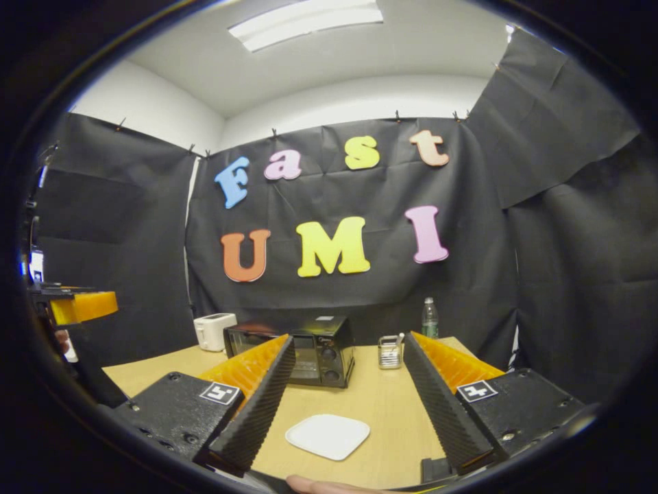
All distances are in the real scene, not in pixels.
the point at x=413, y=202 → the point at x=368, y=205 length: 9 inches.
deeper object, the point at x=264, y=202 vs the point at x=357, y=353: The point at x=264, y=202.
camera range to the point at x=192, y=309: 46 inches.
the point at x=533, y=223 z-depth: 23 inches.
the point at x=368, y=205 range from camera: 44 inches.
